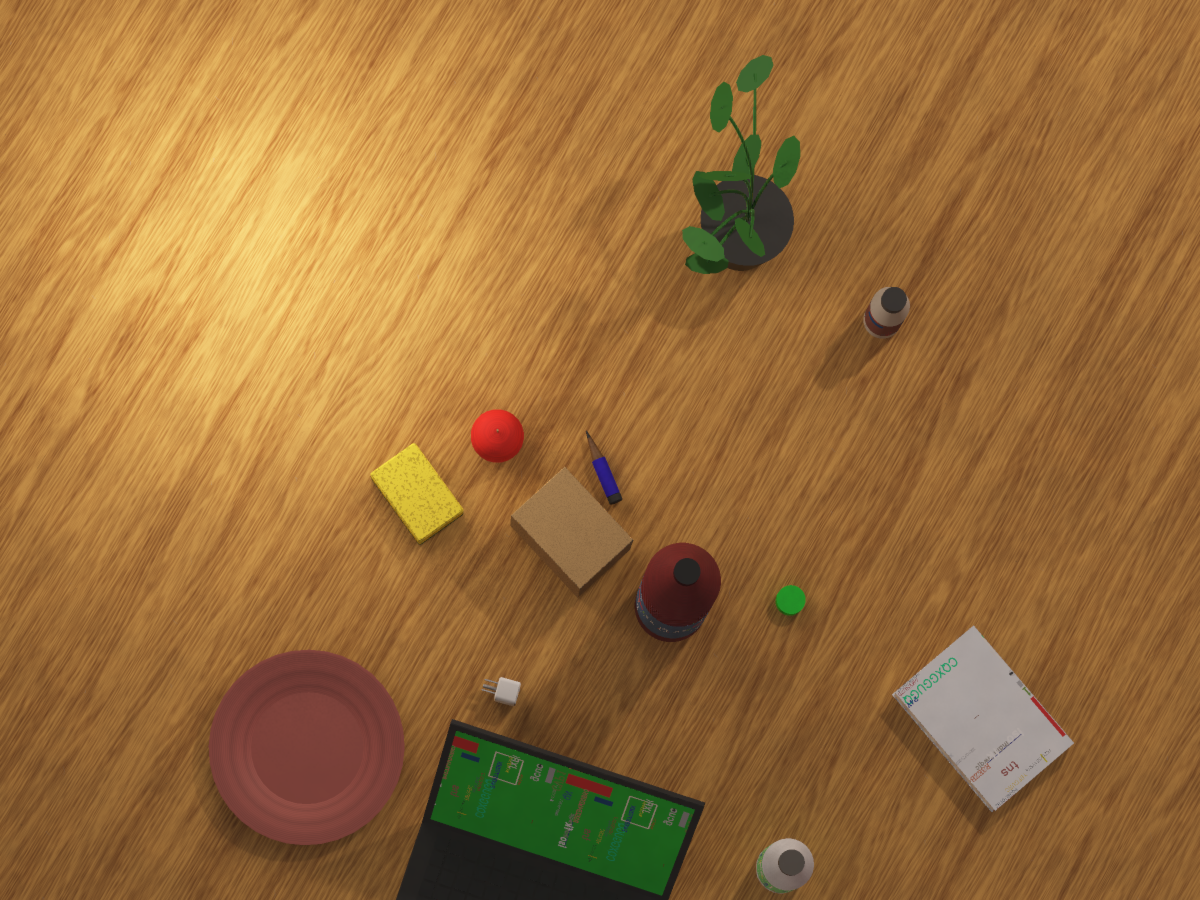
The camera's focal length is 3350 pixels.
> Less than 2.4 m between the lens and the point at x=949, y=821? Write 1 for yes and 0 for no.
0
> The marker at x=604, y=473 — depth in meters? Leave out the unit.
4.08
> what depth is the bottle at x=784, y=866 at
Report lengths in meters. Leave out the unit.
3.88
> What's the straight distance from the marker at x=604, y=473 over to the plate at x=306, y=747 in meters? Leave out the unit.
0.49
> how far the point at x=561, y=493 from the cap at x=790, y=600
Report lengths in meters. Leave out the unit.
0.31
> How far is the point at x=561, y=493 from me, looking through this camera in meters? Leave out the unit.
4.01
